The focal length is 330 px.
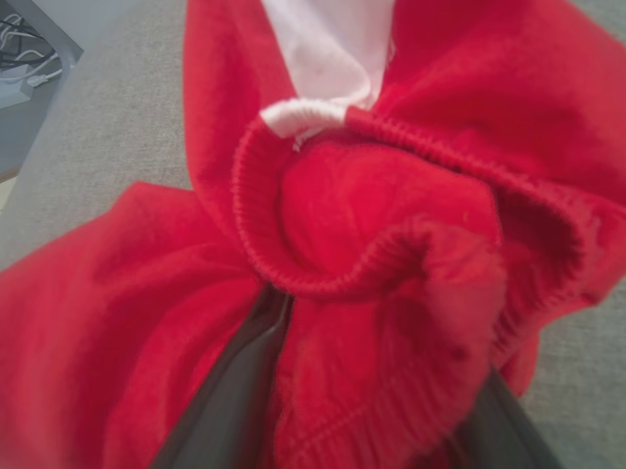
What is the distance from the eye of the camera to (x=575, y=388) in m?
0.080

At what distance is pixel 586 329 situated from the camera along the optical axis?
0.277 feet

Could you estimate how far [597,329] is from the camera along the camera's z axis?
84mm

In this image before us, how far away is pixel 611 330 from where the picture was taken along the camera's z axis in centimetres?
8.3

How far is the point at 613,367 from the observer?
79 mm

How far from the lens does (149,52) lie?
8.28 inches

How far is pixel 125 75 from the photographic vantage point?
20.8 centimetres
